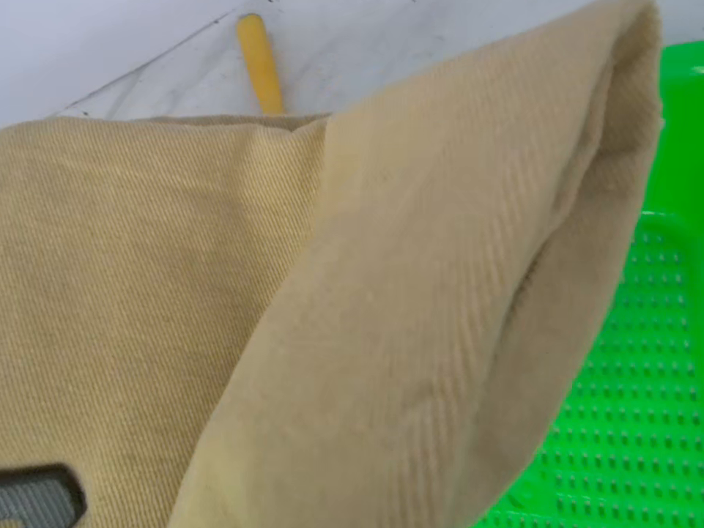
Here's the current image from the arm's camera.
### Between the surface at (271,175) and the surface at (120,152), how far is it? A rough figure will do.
about 5 centimetres

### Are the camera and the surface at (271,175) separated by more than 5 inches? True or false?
true

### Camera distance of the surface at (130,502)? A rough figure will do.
about 13 centimetres

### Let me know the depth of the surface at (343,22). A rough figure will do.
about 43 centimetres

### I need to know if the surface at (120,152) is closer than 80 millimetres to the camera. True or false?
false

